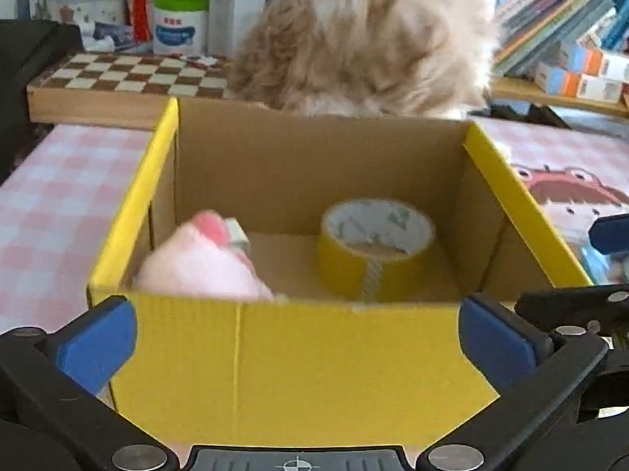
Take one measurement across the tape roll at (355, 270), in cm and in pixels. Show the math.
True size ≈ 7.9 cm
Opposite edges: (318, 250), (428, 250)
Size in the image = 428 − 318 = 110 px
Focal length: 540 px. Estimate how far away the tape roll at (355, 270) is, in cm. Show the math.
Distance from the camera = focal length × true size / size in the image = 540 × 7.9 / 110 = 38.8 cm
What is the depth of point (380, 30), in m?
0.46
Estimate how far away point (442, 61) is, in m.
0.46
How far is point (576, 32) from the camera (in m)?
0.77
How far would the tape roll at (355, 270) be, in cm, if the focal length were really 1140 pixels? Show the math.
Distance from the camera = focal length × true size / size in the image = 1140 × 7.9 / 110 = 81.9 cm
